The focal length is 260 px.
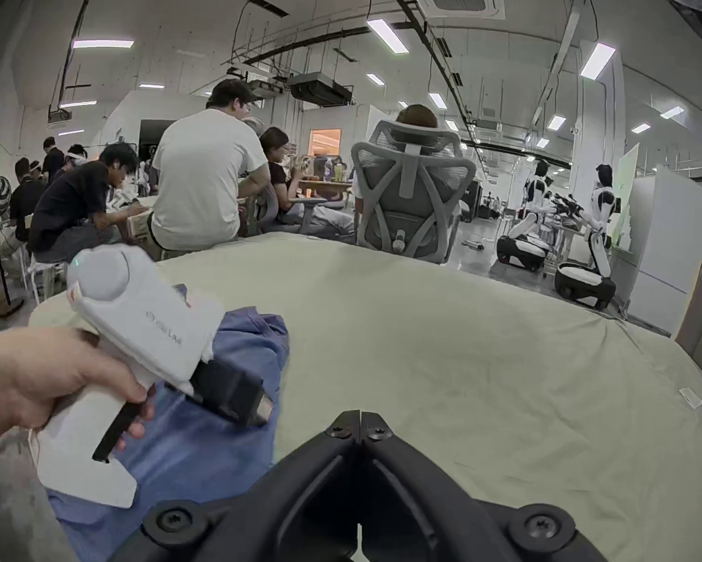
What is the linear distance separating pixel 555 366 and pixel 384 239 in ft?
3.06

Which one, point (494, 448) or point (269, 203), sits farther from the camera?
point (269, 203)

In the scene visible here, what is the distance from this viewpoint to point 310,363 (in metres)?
0.40

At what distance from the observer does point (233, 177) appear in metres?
1.01

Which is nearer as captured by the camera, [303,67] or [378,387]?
[378,387]

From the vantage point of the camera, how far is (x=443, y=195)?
1036 millimetres

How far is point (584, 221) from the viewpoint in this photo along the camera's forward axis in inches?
77.66

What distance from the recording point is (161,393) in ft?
0.90

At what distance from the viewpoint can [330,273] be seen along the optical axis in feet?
2.59

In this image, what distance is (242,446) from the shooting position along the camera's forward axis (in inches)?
9.03

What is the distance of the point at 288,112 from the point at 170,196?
736.5 cm

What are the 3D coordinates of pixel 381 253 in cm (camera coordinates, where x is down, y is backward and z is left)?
(-11.5, -108.6, -12.6)

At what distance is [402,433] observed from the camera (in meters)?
0.28

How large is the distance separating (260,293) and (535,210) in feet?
11.76

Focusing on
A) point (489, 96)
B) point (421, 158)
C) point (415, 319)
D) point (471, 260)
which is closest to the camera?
point (415, 319)

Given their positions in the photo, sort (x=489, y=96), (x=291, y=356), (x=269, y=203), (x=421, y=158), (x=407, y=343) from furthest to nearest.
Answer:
(x=489, y=96) → (x=269, y=203) → (x=421, y=158) → (x=407, y=343) → (x=291, y=356)

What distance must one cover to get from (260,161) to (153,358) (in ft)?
3.74

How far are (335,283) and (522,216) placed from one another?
3.65m

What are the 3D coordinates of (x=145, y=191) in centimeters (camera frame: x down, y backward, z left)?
(-175.6, -393.5, 393.4)

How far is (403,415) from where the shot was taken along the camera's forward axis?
12.15 inches

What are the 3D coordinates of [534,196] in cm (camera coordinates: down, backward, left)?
(-113.9, -281.1, -236.8)

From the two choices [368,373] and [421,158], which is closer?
[368,373]

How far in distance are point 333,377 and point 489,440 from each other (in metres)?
0.24
